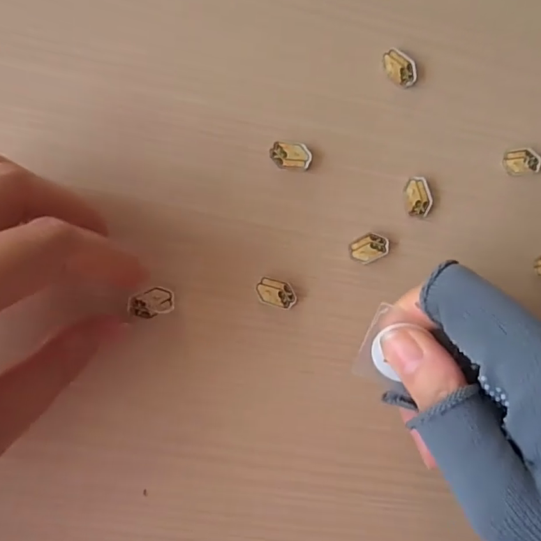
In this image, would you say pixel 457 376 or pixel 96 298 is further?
pixel 96 298

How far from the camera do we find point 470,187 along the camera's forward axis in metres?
0.205

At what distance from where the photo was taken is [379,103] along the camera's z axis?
0.201m

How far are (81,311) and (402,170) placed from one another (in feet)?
0.449

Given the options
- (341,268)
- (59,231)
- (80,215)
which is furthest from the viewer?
(341,268)

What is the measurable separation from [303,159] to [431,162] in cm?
5.4

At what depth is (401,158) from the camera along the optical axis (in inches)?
7.90

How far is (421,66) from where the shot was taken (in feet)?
0.671

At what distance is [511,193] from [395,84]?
6.8 cm

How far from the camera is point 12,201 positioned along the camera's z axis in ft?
0.467

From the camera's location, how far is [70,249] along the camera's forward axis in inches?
5.53

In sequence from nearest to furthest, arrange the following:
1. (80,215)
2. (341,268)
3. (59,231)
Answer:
(59,231)
(80,215)
(341,268)

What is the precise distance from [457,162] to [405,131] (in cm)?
2.6

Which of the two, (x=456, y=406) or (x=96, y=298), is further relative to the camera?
(x=96, y=298)

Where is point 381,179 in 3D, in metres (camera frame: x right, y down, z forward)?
(0.045, -0.037, 0.199)

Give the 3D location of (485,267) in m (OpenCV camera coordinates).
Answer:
(0.089, -0.001, 0.203)

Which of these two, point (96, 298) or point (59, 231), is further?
point (96, 298)

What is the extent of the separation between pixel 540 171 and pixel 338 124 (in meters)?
0.090

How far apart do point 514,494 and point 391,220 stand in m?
0.106

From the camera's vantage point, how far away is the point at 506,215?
0.678 ft

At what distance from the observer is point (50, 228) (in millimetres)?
136

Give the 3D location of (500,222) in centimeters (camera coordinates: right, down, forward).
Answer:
(9.7, -2.0, 20.6)

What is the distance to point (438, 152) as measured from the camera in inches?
8.04
